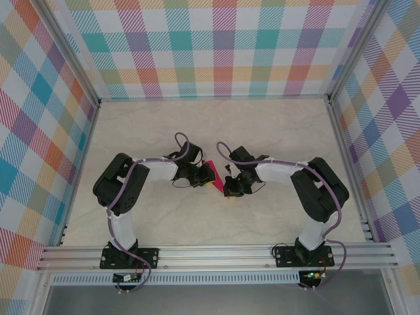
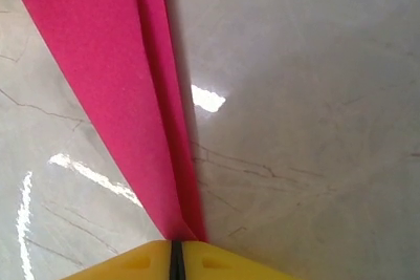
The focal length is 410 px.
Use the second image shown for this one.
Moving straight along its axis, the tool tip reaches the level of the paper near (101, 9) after 1 centimeter.
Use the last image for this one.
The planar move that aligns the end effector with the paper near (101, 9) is 1 centimeter to the left and 5 centimeters up.
